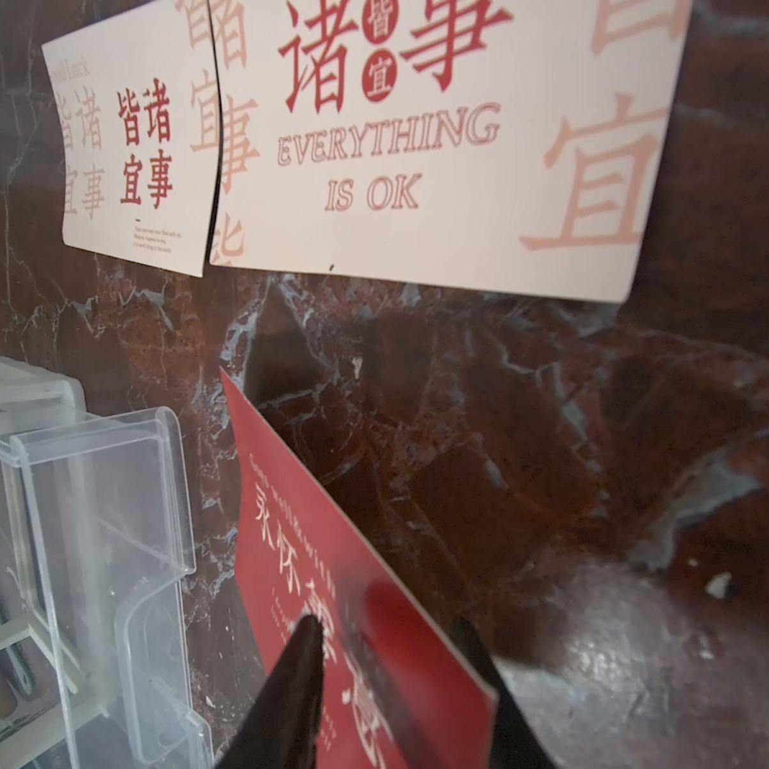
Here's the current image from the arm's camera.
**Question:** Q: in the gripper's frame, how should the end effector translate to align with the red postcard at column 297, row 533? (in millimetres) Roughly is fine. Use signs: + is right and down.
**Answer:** -24, +0

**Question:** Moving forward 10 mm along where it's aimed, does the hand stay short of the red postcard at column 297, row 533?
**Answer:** yep

